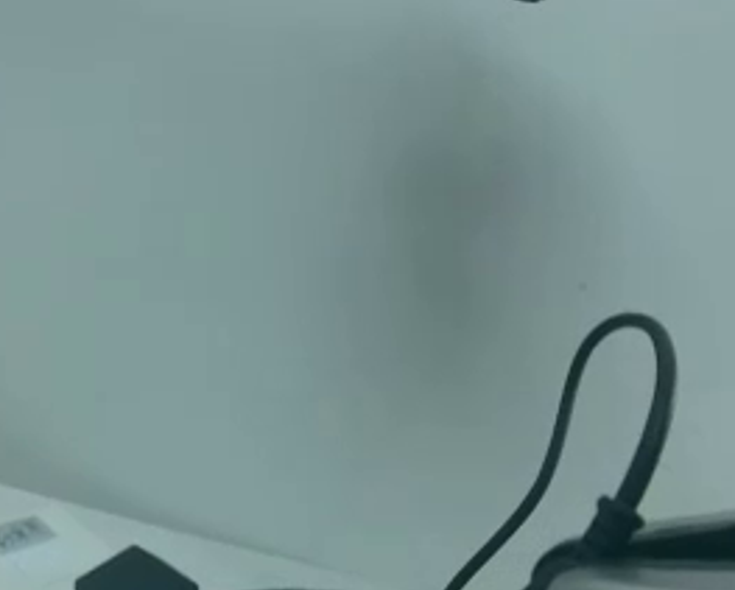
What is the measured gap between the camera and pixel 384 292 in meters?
0.42

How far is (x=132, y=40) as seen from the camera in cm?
36.4

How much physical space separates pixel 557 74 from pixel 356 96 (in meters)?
0.22

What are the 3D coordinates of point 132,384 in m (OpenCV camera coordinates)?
(-0.234, 0.084, 0.372)

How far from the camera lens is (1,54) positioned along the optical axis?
1.071ft

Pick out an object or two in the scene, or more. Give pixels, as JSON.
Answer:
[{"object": "strip", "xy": [6, 560]}]

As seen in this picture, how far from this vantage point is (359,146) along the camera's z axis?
0.42 m

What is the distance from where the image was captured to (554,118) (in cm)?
44.7

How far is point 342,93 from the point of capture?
0.41m

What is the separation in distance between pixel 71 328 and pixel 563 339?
1.706 ft

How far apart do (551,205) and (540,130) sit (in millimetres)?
79

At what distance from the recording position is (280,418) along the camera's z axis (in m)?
0.40

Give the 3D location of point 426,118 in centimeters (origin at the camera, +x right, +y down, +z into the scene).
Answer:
(6.1, -17.6, 42.8)

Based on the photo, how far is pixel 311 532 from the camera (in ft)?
1.38

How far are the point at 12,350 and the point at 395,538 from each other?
482mm
